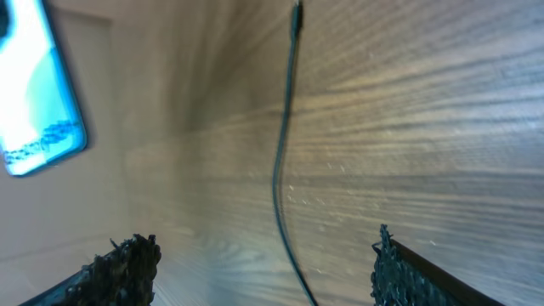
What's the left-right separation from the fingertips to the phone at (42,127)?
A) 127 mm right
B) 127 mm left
B
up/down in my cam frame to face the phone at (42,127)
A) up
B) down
A
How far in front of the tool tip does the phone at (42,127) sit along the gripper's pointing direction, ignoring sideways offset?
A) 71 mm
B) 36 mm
A
